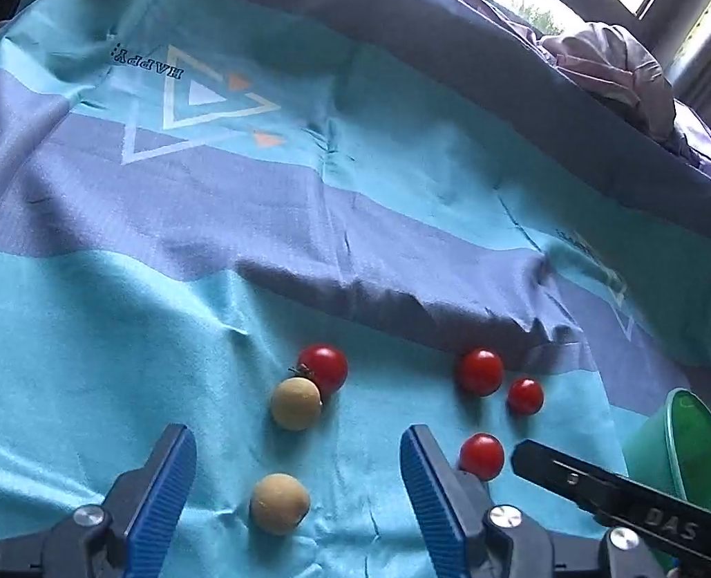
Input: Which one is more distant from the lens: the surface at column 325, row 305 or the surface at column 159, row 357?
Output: the surface at column 325, row 305
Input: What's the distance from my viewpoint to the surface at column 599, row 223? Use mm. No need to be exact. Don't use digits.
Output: six hundred twenty-three millimetres
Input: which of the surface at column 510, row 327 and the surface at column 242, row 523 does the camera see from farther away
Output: the surface at column 510, row 327
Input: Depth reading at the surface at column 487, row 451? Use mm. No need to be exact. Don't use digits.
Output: two hundred twenty-nine millimetres
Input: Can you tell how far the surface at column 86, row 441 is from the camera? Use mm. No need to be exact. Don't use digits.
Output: one hundred forty-eight millimetres
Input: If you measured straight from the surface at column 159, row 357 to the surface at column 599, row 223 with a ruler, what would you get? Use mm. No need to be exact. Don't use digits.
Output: six hundred eighty-six millimetres
